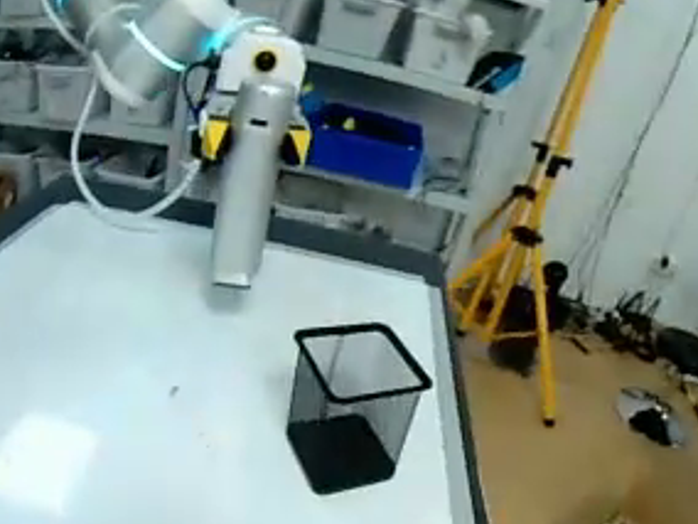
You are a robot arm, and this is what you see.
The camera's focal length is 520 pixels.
The distance from the camera to the spot at pixel (382, 424) is 36.3 centimeters.
The spot at pixel (382, 424) lies at a distance from the spot at pixel (642, 166) of about 249.2 centimeters.
The distance between the lens and the spot at pixel (450, 345) is 57.8 centimeters.
A straight line from the spot at pixel (450, 345) to the spot at pixel (396, 382) would be 23.2 centimeters long.
distance from the spot at pixel (500, 500) to the spot at pixel (453, 468) is roughly 111.9 centimeters
Relative to the camera, the spot at pixel (500, 500) sits at a depth of 133.5 centimeters.
As far as I can tell, the spot at pixel (453, 468) is 40.0 centimeters from the camera.
Relative to the camera, the spot at pixel (396, 382) sits at a depth of 36.1 centimeters.
